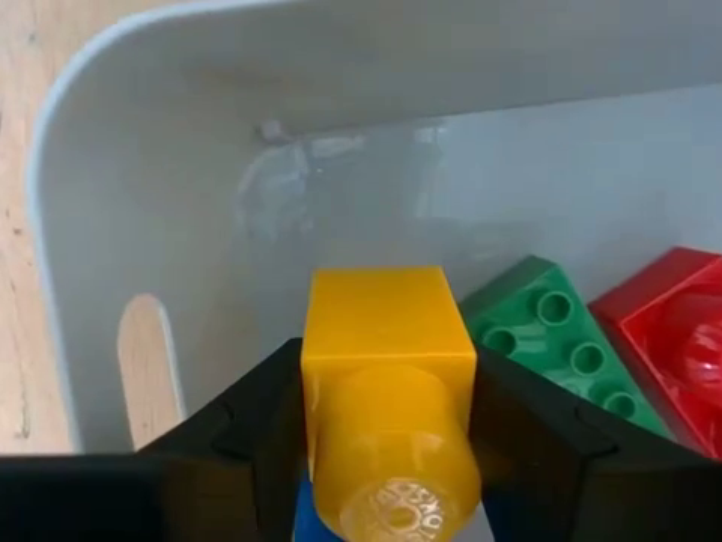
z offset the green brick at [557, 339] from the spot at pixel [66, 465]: 95 mm
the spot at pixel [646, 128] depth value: 138 mm
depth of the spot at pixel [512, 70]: 134 mm
